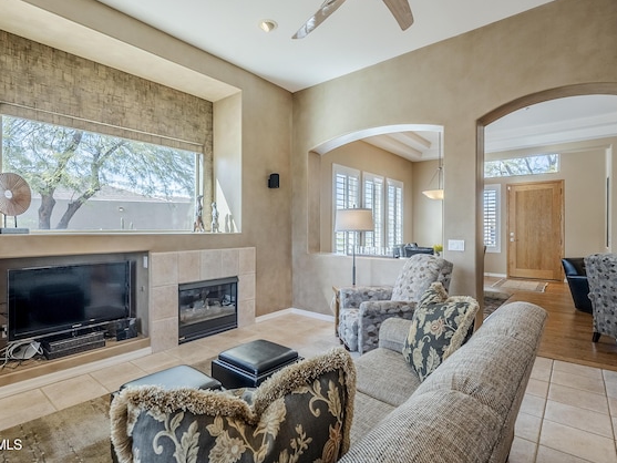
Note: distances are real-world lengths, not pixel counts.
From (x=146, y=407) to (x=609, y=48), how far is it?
4353 millimetres

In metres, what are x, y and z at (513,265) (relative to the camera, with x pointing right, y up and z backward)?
(5.23, -0.86, -8.91)

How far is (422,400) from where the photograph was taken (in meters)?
0.90

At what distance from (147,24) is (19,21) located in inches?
45.4

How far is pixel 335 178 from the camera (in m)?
6.58

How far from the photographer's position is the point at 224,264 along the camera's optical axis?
178 inches

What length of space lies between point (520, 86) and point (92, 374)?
5113 mm

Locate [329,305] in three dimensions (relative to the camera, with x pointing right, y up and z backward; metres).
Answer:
(0.31, -1.10, -5.11)

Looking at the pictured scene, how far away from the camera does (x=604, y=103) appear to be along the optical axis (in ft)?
19.8

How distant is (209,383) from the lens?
200 centimetres

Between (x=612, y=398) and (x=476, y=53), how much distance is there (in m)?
3.48

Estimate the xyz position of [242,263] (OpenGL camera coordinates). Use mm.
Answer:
(-937, -441, -4742)

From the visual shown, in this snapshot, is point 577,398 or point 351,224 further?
point 351,224

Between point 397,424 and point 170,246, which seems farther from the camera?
point 170,246

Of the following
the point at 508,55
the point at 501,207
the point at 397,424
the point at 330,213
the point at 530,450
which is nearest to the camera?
the point at 397,424

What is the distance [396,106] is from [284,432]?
4342 millimetres

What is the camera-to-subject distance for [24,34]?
332cm

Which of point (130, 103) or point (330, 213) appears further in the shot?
point (330, 213)

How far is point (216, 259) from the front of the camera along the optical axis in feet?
14.6

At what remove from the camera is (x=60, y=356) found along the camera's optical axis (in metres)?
3.16

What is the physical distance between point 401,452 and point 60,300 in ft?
11.9

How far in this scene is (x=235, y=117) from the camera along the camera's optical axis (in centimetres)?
485

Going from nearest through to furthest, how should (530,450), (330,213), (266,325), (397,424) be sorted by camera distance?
(397,424)
(530,450)
(266,325)
(330,213)
